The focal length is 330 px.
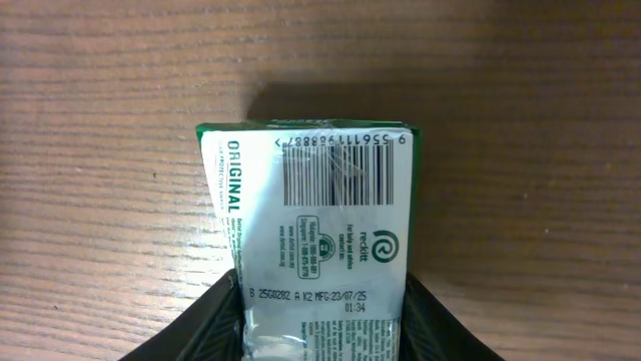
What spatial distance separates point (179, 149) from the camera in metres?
0.114

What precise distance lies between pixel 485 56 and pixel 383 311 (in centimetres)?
7.9

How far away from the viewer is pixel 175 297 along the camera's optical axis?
12.4 centimetres

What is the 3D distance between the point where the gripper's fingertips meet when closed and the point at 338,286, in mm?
22

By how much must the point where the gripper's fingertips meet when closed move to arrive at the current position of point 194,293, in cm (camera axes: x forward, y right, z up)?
(2.7, -4.6, -0.8)

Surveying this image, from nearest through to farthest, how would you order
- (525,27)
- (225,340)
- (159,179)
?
1. (225,340)
2. (525,27)
3. (159,179)

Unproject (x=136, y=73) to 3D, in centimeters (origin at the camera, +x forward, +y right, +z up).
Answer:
(11.2, -6.3, 3.6)

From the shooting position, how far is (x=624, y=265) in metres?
0.100

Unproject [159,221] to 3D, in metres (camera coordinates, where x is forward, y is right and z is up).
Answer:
(0.120, -0.058, -0.016)

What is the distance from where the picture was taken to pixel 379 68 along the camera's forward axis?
101mm

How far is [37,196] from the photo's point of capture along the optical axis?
4.93 inches

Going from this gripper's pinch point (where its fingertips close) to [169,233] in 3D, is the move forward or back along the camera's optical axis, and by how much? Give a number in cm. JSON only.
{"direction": "forward", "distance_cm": 2.5}

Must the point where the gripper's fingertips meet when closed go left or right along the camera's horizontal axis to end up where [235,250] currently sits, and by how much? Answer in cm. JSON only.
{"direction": "left", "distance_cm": 1.9}

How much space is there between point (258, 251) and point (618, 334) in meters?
0.119

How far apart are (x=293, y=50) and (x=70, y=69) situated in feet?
0.267

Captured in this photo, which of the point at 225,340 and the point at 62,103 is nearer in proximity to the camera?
the point at 225,340

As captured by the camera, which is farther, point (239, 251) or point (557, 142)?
point (557, 142)

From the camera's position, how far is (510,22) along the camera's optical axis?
94 mm

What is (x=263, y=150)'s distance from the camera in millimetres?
73

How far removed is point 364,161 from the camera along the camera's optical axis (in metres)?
0.071

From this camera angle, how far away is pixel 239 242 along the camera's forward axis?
7.6 centimetres

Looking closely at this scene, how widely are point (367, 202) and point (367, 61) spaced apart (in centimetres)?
5.1

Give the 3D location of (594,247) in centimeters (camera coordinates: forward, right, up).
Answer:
(10.1, 8.7, -2.1)

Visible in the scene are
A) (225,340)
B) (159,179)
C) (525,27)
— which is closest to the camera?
(225,340)

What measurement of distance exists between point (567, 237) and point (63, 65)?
7.08 inches
